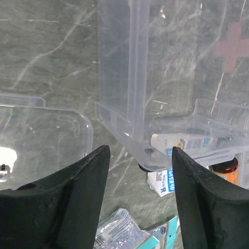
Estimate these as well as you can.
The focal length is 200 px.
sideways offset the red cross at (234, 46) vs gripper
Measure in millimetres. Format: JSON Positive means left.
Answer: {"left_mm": -136}
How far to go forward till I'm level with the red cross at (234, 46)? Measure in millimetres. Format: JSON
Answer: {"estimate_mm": 230}
